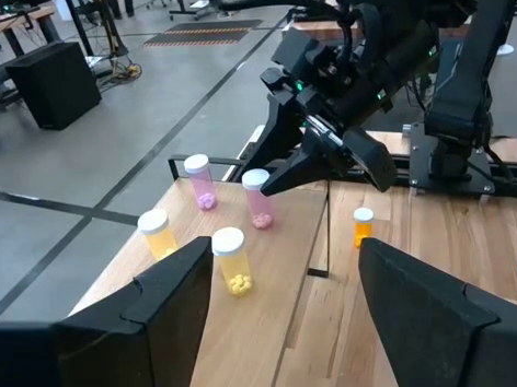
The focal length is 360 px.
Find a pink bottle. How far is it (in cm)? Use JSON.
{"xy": [196, 164], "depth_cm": 37.4}
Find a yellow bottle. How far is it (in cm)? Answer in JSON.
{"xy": [228, 237], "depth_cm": 28.0}
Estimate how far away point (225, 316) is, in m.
0.294
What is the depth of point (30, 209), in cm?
211.8
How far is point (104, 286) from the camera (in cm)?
33.7
